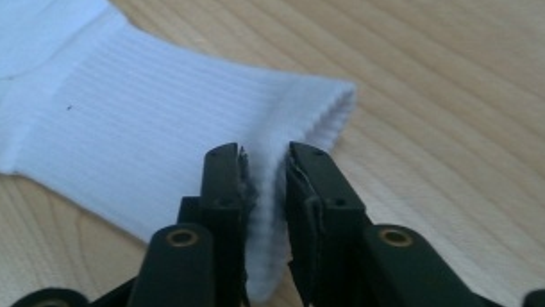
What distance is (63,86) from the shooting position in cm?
14.7

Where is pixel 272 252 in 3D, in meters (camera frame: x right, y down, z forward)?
(0.000, 0.024, 0.095)

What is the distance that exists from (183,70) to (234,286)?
0.301 feet

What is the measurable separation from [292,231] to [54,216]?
3.50 inches

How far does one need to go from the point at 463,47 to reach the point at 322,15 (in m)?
0.05

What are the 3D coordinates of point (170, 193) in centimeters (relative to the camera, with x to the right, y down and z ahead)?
(-3.2, 1.2, 11.8)

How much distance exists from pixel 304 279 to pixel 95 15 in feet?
0.47

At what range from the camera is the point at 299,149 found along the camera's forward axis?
0.319ft

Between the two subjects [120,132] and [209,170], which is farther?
[120,132]

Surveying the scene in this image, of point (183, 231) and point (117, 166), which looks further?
point (117, 166)

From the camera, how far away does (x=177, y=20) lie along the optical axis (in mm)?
159

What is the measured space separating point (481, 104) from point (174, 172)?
10.7 cm

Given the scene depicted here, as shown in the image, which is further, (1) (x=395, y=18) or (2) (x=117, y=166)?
(1) (x=395, y=18)

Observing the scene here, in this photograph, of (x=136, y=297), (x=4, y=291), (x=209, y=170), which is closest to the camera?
(x=136, y=297)

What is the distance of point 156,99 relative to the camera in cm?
14.0

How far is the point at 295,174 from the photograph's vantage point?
9.1cm

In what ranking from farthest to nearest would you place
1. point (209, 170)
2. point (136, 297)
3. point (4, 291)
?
point (4, 291)
point (209, 170)
point (136, 297)

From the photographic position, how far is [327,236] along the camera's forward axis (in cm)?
7.5

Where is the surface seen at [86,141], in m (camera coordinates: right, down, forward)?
(-0.068, -0.004, 0.136)

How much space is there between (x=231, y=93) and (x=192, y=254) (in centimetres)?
8.5

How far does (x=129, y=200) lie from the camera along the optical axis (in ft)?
0.42

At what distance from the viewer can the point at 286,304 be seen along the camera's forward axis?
0.377ft

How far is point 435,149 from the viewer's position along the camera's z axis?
0.14 m
